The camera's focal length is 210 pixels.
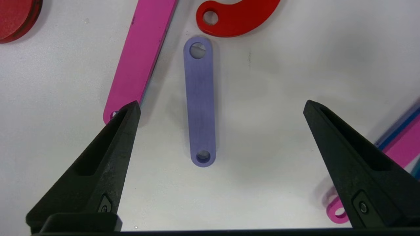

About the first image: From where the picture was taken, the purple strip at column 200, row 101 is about 14.2 cm away.
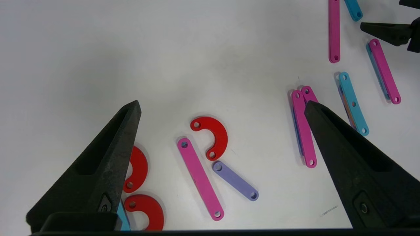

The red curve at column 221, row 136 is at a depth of 32.4 cm.
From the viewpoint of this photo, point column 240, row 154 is 33.2 cm away.
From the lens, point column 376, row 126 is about 39.0 cm away.
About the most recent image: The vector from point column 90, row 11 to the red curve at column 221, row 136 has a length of 26.7 cm.
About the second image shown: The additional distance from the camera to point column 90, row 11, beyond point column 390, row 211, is 23.8 cm.
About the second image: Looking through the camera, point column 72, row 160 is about 28.5 cm away.
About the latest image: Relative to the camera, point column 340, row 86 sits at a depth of 37.5 cm.
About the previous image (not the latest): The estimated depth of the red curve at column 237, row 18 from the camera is 12.9 cm.
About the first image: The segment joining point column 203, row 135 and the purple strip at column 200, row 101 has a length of 2.4 cm.
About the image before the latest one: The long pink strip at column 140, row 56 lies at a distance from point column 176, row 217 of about 12.5 cm.
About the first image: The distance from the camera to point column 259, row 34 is 13.7 cm.
